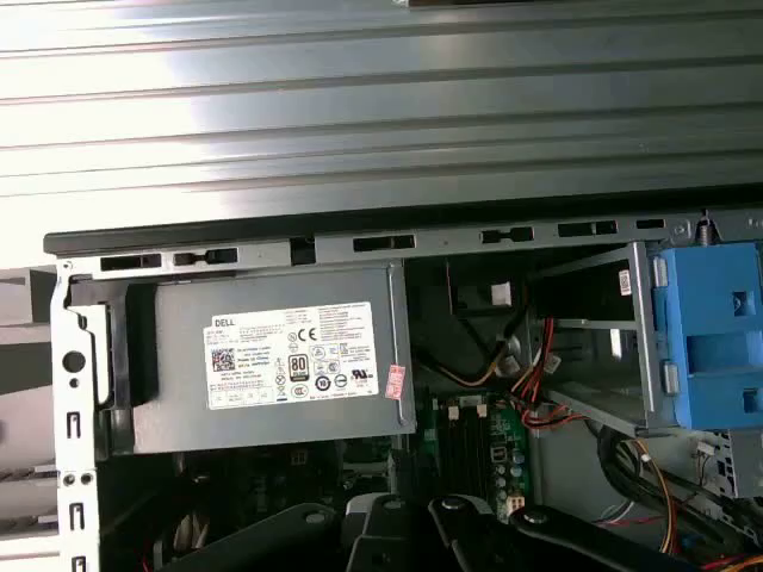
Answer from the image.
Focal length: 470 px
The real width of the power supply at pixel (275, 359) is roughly 7.7 centimeters.
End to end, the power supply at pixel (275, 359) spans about 11.4 centimeters.
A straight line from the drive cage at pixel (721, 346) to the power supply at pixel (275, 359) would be 20.2 centimeters long.
